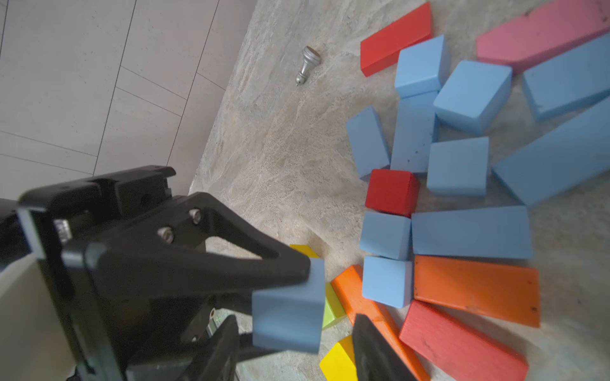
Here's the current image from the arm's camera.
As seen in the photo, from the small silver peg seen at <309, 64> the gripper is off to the left.
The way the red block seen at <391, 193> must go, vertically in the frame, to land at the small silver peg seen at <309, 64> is up.
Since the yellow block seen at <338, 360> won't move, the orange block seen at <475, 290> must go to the left in the image to meet it.
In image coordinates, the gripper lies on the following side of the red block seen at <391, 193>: left.
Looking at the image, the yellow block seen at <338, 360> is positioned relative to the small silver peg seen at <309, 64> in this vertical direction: down.
